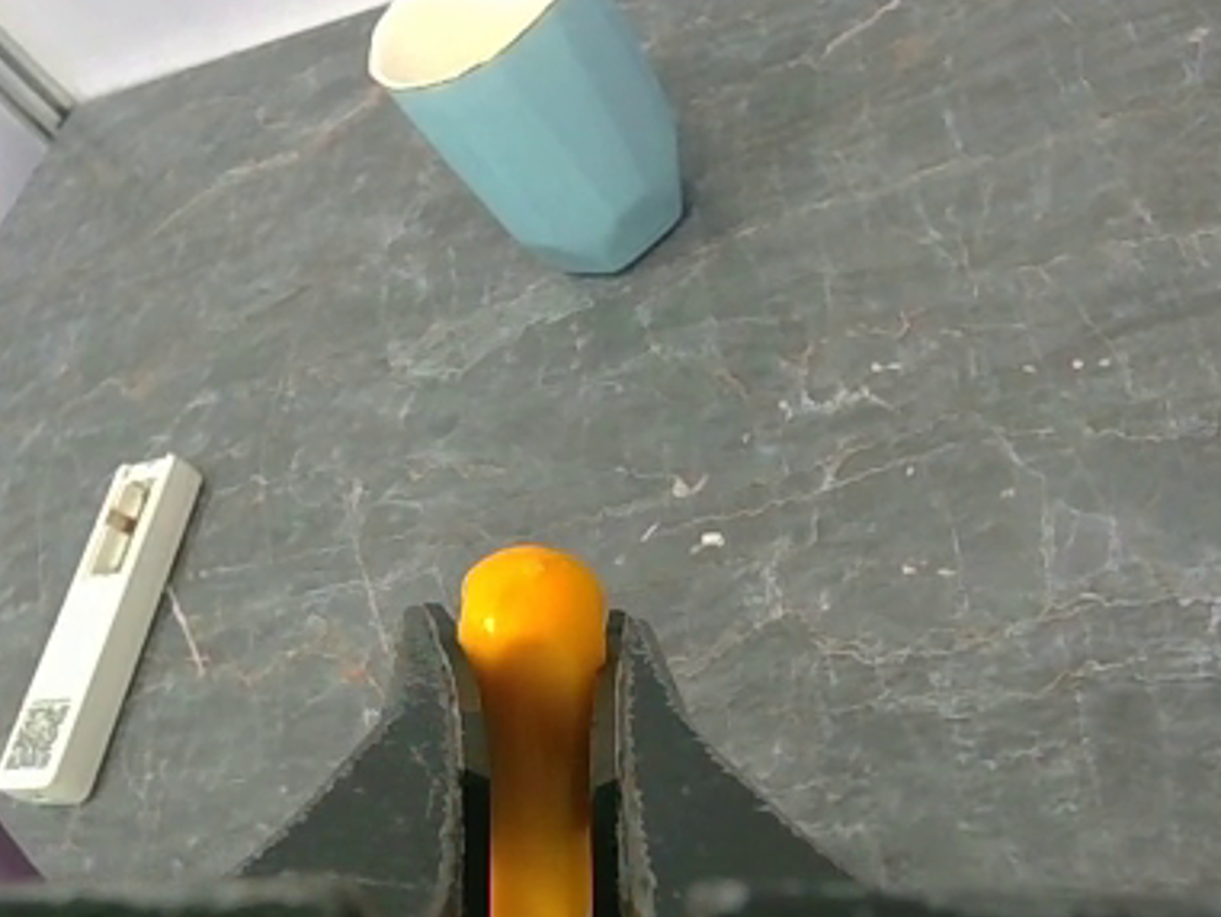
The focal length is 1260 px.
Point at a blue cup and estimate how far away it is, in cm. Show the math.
Location: (511, 56)
Opposite edges: (459, 174), (632, 32)
Size in pixels = sqrt((632 - 459)**2 + (174 - 32)**2) = 224 px
Real size ~ 7.6 cm
Distance from the camera = focal length * real size / size in pixels = 1260 * 7.6 / 224 = 42.8 cm
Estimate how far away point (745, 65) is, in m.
0.511
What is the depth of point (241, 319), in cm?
60.4
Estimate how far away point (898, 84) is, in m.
0.458
